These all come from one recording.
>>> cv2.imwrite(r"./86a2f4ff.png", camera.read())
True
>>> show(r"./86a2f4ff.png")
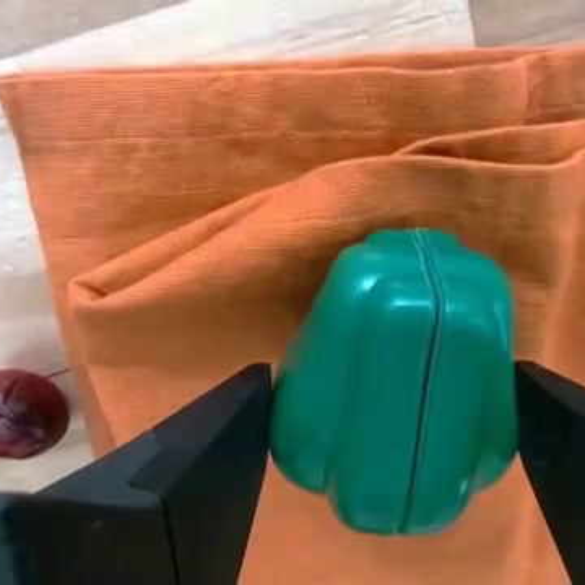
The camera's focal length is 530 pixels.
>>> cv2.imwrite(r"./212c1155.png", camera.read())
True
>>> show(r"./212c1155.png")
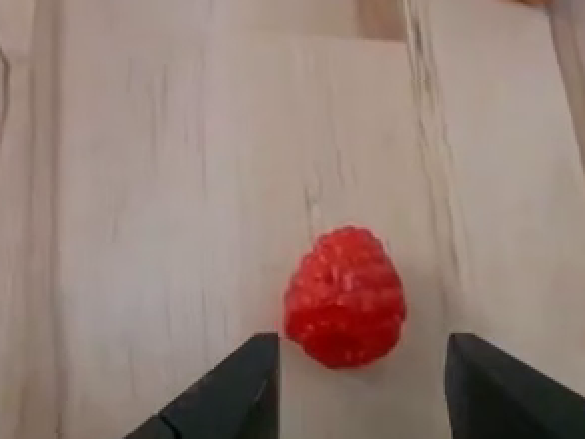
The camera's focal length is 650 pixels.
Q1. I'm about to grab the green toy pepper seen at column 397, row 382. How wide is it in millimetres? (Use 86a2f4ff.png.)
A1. Roughly 41 mm.

